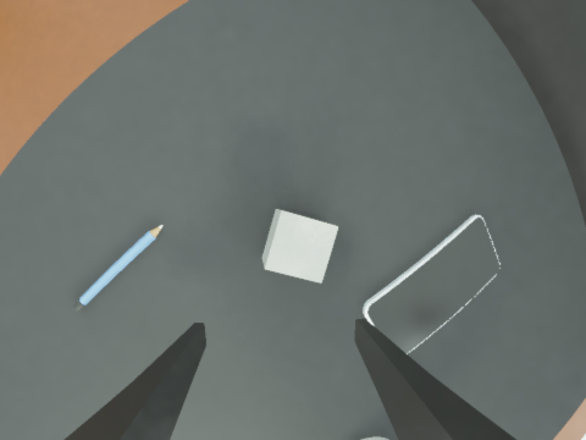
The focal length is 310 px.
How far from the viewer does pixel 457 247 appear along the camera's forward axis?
27.0 centimetres

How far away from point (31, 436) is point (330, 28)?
1.966ft

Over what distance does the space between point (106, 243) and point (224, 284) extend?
0.110m

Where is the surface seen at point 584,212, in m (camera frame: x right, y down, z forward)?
(0.614, -0.016, 0.438)

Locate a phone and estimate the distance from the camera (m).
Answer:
(435,286), 0.268 m

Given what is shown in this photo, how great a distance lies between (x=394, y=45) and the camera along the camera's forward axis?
257 millimetres

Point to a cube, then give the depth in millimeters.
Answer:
(298, 246), 212 millimeters

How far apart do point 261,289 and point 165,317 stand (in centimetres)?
8.9

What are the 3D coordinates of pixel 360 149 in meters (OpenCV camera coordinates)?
(0.059, -0.061, 0.258)

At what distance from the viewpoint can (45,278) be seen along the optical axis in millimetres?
222

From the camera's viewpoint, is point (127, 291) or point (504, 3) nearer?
point (127, 291)

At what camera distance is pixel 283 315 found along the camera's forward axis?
0.842 ft

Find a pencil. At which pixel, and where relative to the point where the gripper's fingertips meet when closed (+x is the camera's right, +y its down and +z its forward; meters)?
[117, 268], offset (-0.141, -0.010, 0.095)

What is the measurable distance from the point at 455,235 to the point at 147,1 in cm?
143.3

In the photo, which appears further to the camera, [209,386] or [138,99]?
[209,386]

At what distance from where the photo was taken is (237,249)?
248 mm

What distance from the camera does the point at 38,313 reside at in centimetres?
22.1

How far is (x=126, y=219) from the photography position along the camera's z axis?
0.761 feet

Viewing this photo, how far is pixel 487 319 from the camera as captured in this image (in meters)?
0.293
